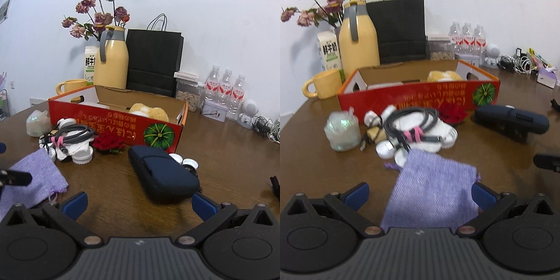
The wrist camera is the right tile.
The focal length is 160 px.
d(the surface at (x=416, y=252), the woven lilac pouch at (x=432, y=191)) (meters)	0.12
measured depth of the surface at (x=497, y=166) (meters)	0.21
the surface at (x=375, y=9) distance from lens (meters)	0.47
